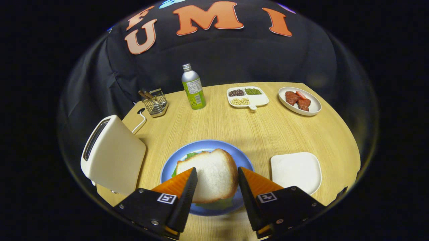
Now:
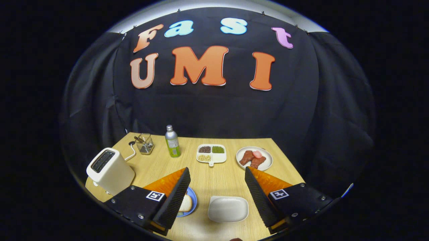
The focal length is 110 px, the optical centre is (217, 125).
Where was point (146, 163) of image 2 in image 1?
[161, 128]
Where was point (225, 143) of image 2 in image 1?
[258, 86]
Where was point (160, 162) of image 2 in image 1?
[179, 120]
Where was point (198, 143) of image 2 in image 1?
[224, 88]
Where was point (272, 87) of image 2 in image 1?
[292, 34]
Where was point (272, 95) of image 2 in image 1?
[294, 40]
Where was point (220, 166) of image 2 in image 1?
[264, 110]
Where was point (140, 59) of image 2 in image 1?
[136, 30]
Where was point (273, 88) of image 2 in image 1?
[293, 35]
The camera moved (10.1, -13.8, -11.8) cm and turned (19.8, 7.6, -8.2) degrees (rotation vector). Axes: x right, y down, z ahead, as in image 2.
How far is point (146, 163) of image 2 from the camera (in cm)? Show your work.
In image 1: (161, 128)
Lens distortion: too large to triangulate
Depth ≈ 44.8 cm
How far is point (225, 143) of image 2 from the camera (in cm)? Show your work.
In image 1: (258, 86)
Lens distortion: too large to triangulate
Depth ≈ 70.8 cm
